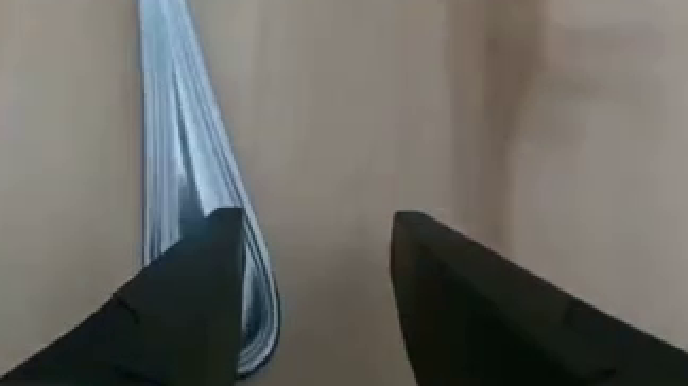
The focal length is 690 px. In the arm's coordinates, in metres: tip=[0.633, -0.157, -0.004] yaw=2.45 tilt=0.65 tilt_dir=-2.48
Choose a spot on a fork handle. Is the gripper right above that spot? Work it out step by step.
Fork handle: at (183, 136)
Spot straight below the gripper: (302, 242)
Error right in the image ≈ -0.020 m
Error up in the image ≈ 0.018 m
Image right, in the arm's axes = (cos(yaw), sin(yaw)) = (cos(2.45), sin(2.45)) = (-0.770, 0.638)
Image up, in the arm's axes = (-sin(yaw), cos(yaw)) = (-0.638, -0.770)
Move = error right · image right + error up · image up = -0.020 · (-0.770, 0.638) + 0.018 · (-0.638, -0.770) = (0.004, -0.027) m
Target = tip + move = (0.633, -0.157) + (0.004, -0.027) = (0.637, -0.184) m
Distance to move = √(0.004² + (-0.027)²) = 0.027 m
Lined up (within 0.02 m)? 0.027 ≥ 0.02, so no
